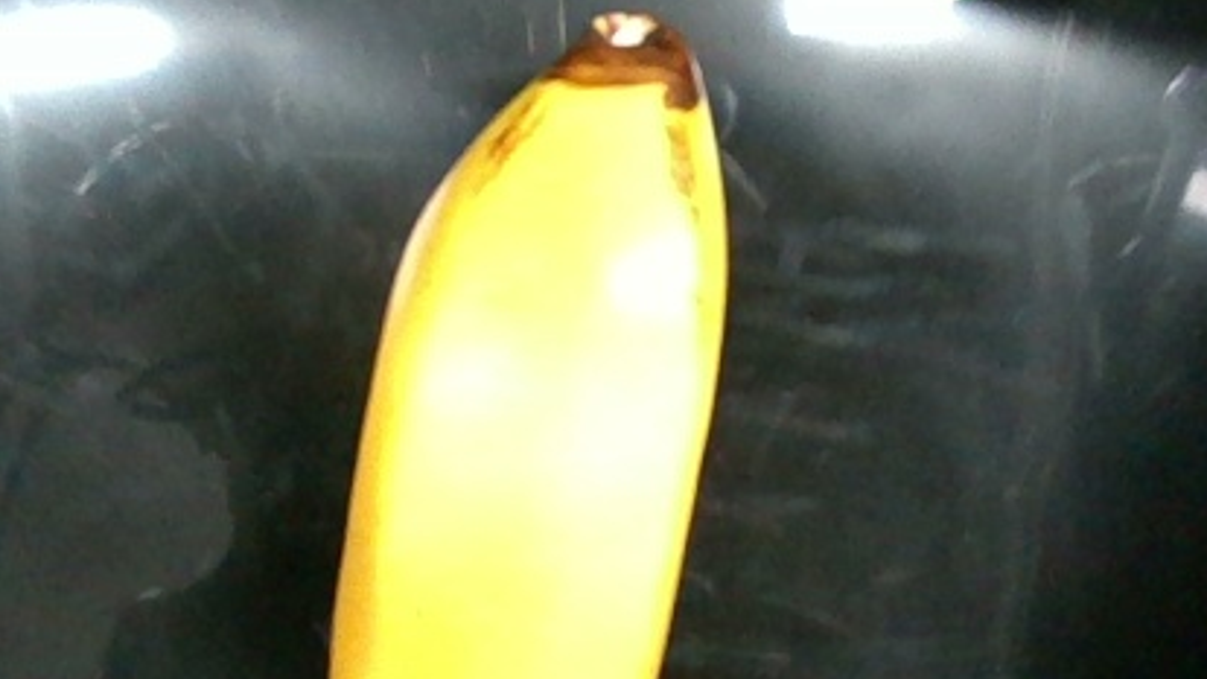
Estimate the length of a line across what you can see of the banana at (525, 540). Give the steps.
Physical span ≈ 3.5 cm
Opposite edges: (347, 509), (680, 567)
Span in pixels = sqrt((680 - 347)^2 + (567 - 509)^2) = 338 px
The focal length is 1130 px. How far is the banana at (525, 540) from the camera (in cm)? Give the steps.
Depth = focal length * physical span / span in pixels = 1130 * 3.5 / 338 = 11.7 cm
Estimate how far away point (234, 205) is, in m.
0.154
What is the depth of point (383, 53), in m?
0.149
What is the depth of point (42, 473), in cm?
16.2
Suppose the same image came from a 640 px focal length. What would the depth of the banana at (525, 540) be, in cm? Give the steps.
Depth = focal length * physical span / span in pixels = 640 * 3.5 / 338 = 6.6 cm
